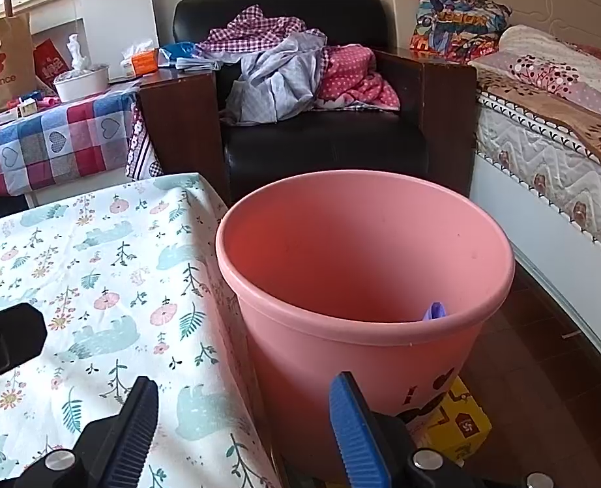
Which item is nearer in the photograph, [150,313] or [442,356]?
[442,356]

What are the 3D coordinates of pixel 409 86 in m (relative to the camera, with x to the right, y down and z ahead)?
(0.321, -0.452, 1.070)

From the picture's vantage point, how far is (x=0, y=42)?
0.961 m

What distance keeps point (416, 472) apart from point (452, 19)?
64.75 inches

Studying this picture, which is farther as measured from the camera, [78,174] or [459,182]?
[459,182]

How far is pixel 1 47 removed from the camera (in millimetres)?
972

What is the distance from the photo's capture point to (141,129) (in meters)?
0.898

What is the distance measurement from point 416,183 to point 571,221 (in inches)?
26.42

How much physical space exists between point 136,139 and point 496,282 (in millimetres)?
898

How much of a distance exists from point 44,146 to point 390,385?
1024 mm

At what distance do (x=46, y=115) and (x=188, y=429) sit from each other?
0.985 metres

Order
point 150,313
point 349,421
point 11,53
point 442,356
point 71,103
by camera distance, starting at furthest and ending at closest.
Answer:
point 11,53 → point 71,103 → point 150,313 → point 442,356 → point 349,421

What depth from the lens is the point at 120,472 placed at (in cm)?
6.9

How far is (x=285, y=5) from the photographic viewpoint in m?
1.285

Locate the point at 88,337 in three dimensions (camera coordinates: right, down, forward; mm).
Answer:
(-153, 67, 257)

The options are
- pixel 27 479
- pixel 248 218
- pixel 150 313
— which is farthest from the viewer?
pixel 248 218

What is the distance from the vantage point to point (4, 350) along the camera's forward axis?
9.2 centimetres

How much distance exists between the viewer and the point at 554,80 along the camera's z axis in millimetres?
950

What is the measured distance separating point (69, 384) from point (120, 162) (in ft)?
2.902

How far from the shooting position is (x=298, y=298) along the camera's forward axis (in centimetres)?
38.9

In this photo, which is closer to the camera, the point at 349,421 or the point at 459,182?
the point at 349,421

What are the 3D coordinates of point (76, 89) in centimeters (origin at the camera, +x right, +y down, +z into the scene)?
(-64.3, -47.9, 99.7)

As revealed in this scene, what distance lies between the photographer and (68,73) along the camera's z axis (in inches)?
40.28
